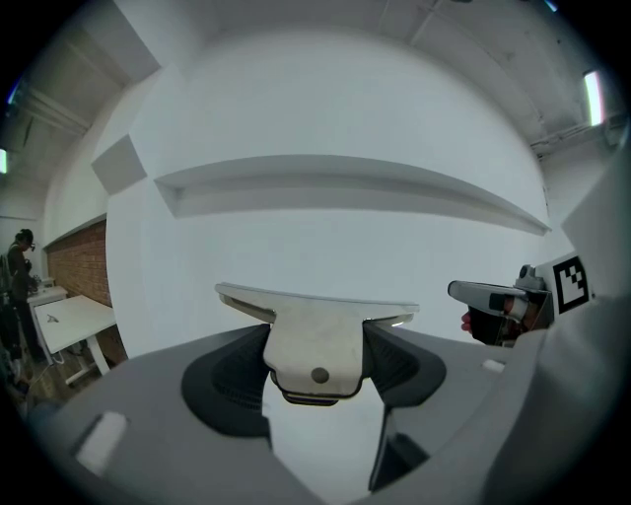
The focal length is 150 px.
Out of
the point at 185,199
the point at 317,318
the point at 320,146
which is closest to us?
the point at 317,318

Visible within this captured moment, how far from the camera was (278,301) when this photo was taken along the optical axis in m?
0.096

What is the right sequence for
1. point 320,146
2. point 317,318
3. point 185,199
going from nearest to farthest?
point 317,318
point 320,146
point 185,199

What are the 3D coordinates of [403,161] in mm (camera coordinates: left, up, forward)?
(-323, 331, 447)

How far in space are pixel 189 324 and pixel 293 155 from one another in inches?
34.43

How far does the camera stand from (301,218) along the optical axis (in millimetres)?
583

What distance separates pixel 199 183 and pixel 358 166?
67.9cm

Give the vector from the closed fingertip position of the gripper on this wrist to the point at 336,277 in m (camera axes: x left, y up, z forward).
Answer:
(-0.080, -0.054, 0.491)

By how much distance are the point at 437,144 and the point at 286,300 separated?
83.1 cm

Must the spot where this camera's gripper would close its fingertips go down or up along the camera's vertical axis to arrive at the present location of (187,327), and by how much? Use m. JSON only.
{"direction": "down", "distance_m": 0.327}

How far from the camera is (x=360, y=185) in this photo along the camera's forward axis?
1.948 ft

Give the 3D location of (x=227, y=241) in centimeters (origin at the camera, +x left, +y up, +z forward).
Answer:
(36.5, 4.4, 56.5)

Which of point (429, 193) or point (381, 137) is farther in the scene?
point (429, 193)

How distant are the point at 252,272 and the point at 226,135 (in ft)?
1.747

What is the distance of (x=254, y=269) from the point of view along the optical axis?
0.578 m

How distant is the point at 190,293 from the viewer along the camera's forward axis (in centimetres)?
55.6

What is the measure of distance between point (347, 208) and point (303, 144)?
297 mm

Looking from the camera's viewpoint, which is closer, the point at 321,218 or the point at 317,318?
the point at 317,318

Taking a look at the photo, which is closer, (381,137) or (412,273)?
(381,137)

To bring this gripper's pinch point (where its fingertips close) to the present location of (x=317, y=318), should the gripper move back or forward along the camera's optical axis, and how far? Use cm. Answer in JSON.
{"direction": "back", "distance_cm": 2.2}

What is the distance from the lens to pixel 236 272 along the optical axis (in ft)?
1.878

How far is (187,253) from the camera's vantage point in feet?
1.808

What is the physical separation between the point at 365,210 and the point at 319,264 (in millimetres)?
298

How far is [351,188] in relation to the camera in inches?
23.30

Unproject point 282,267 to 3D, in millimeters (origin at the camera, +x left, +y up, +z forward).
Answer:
(131, -65, 585)

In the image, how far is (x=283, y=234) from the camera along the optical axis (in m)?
0.581

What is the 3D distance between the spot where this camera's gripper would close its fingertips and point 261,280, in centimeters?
52.7
